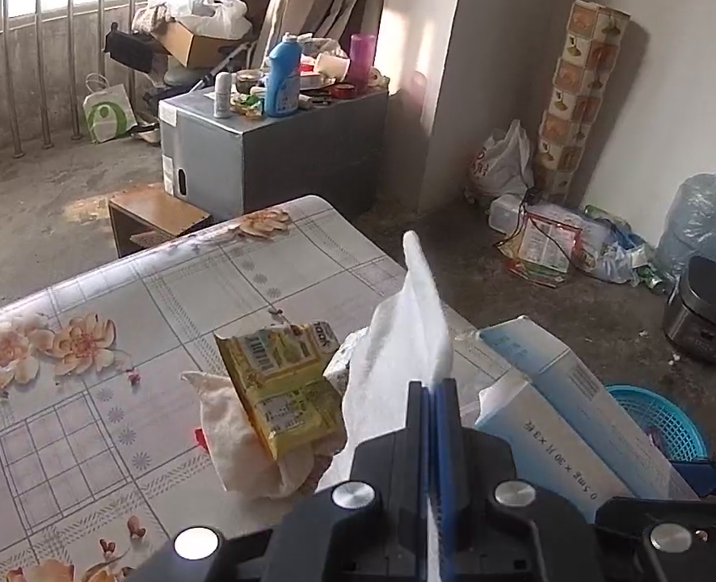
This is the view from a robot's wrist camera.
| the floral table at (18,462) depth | 12in |
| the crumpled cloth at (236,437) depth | 13in |
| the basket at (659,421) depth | 30in |
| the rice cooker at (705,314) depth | 43in |
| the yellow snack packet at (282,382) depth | 14in |
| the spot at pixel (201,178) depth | 47in |
